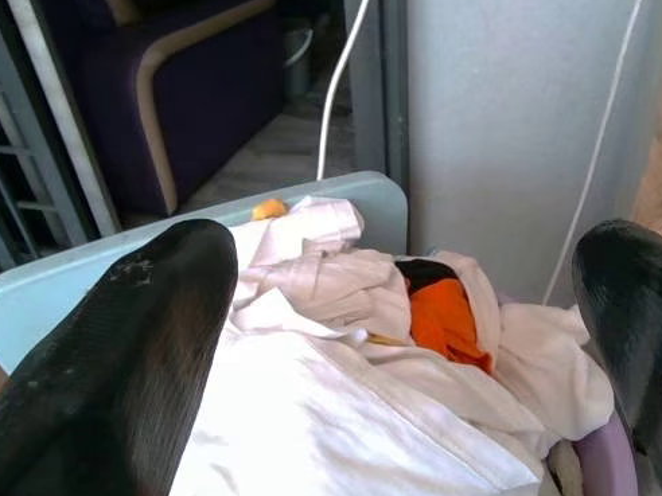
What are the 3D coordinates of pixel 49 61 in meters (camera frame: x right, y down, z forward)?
(-0.569, -0.380, 1.135)

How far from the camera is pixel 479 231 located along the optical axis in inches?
37.89

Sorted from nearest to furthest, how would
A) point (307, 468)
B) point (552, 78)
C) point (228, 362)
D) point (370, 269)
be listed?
1. point (307, 468)
2. point (228, 362)
3. point (370, 269)
4. point (552, 78)

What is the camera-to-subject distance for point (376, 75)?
2.628 ft

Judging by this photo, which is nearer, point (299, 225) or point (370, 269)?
point (370, 269)

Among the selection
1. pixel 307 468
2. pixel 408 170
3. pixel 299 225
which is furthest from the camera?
pixel 408 170

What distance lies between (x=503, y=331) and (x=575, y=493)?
0.115 meters

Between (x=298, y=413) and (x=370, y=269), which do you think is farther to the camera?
(x=370, y=269)

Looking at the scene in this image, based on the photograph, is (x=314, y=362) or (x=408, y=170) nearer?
(x=314, y=362)

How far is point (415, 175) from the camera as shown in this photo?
3.076 feet

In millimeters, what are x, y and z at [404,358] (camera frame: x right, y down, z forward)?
(40, 59, 294)

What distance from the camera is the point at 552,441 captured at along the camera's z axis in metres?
0.355

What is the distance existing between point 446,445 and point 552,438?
14.1 centimetres

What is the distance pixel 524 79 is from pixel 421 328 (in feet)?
1.917

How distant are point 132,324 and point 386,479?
20.4 centimetres

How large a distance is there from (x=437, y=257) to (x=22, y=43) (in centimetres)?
102.5

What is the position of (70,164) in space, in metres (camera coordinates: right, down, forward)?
(-0.585, -0.190, 1.276)

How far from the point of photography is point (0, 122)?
3.755 ft

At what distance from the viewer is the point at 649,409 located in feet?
0.250

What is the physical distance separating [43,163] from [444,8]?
0.842 meters

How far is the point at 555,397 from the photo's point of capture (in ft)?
1.170

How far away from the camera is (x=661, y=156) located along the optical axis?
36.8 cm

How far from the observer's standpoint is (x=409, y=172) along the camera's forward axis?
91.2 cm
